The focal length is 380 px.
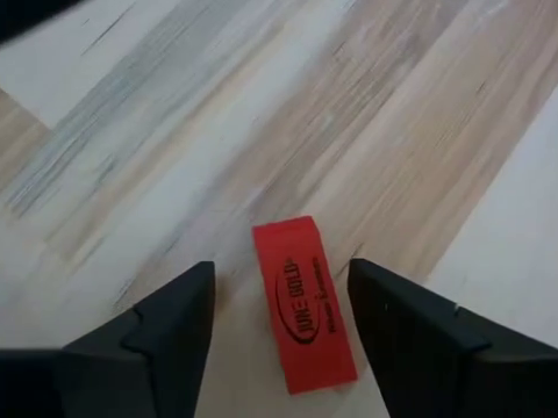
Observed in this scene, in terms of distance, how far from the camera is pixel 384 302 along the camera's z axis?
8.5 cm

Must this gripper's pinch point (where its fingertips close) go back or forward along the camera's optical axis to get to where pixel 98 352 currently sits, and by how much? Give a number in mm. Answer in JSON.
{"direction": "back", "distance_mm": 54}

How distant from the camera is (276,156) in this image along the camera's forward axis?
0.129 meters

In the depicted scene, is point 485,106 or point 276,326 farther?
point 485,106

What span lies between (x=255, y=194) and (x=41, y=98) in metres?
0.087

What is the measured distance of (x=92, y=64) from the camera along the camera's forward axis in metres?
0.135

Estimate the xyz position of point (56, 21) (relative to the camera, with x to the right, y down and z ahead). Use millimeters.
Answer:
(-87, -73, 140)

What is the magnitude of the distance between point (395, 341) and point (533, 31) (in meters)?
0.135

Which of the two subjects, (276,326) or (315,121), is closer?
(276,326)

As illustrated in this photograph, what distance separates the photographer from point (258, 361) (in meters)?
0.111

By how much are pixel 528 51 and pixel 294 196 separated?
0.341ft

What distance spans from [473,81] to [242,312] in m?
0.115

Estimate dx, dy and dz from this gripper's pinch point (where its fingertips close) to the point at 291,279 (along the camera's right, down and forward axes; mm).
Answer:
(2, 1, 3)

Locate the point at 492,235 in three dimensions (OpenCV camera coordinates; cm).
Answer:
(6.8, 0.8, 12.6)

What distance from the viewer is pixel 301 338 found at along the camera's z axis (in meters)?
0.108

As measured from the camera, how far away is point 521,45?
0.146 meters

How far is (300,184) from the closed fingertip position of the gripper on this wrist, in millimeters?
34

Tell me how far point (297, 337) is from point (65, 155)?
98 mm

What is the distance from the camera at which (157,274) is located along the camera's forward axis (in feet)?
0.382

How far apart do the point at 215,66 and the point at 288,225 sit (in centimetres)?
6.6

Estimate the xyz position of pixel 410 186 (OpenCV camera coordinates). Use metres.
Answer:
(0.044, -0.007, 0.129)

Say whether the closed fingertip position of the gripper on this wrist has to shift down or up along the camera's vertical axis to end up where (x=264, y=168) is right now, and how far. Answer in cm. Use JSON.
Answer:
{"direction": "up", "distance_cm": 3.4}

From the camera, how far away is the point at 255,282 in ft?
0.385

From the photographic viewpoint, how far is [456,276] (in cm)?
12.1
